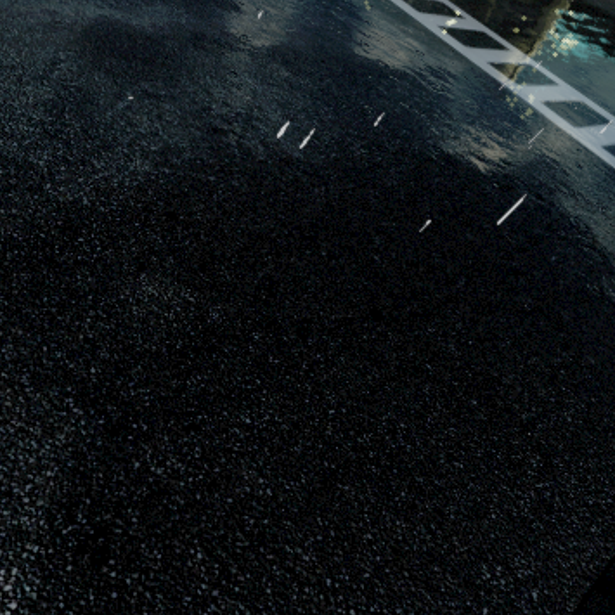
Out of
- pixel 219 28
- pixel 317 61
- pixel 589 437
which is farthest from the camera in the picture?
pixel 317 61

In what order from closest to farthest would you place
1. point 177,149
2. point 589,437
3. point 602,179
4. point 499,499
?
1. point 499,499
2. point 589,437
3. point 177,149
4. point 602,179

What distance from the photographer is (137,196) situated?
14.4ft

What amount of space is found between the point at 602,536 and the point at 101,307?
12.2 ft

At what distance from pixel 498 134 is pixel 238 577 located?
7.81 meters

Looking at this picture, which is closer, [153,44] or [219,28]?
[153,44]

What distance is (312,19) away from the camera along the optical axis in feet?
29.7

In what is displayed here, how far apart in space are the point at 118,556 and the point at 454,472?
2.24 meters

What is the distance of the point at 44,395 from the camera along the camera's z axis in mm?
2970

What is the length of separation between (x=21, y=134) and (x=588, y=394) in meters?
5.26

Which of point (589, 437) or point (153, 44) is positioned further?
point (153, 44)

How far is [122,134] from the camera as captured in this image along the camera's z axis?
4891 millimetres

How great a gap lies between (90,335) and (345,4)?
9.33m

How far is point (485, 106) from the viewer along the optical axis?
9.35m

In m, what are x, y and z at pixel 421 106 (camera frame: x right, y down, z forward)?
(1.63, -2.94, 8.24)

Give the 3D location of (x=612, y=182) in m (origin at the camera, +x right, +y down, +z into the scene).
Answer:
(4.75, -1.97, 9.13)

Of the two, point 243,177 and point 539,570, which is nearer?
point 539,570

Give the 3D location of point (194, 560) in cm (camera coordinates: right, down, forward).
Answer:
(-57, 126, 273)

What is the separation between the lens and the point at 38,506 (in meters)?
2.59

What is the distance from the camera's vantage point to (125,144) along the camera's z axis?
189 inches

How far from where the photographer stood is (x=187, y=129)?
5.38 meters

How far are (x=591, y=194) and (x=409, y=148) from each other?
10.3 feet

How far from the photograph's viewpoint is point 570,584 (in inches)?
141
